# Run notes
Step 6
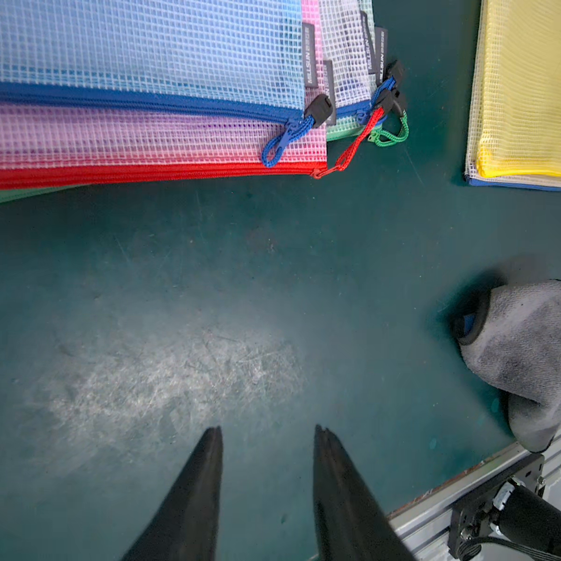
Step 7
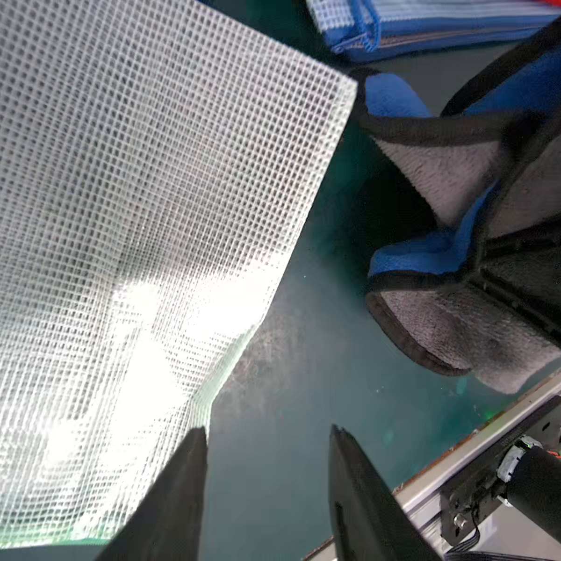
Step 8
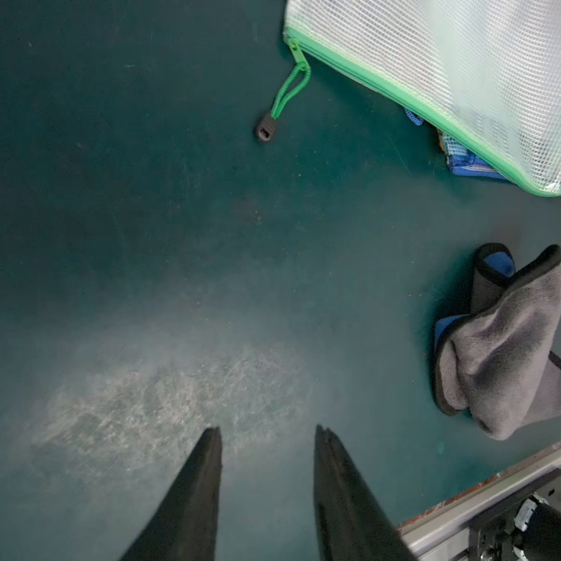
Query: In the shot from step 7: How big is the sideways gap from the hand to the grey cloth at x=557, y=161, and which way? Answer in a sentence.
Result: The lateral offset of the grey cloth at x=557, y=161 from the gripper fingertips is 0.088 m right.
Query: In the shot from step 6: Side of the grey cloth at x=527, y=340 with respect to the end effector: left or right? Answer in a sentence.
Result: The lateral correction needed for the grey cloth at x=527, y=340 is to the right.
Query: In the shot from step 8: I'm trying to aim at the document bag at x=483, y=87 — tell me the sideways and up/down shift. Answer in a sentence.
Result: The lateral and vertical move bringing the gripper in line with the document bag at x=483, y=87 is 0.176 m right and 0.101 m up.
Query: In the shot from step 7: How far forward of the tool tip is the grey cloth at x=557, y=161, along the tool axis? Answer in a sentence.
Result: Moving straight along its axis, the tool tip reaches the level of the grey cloth at x=557, y=161 after 0.039 m.
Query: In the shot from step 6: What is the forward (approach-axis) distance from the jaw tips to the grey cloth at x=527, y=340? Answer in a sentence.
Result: The grey cloth at x=527, y=340 lies ahead of the gripper tips, along the gripper axis, by 0.188 m.
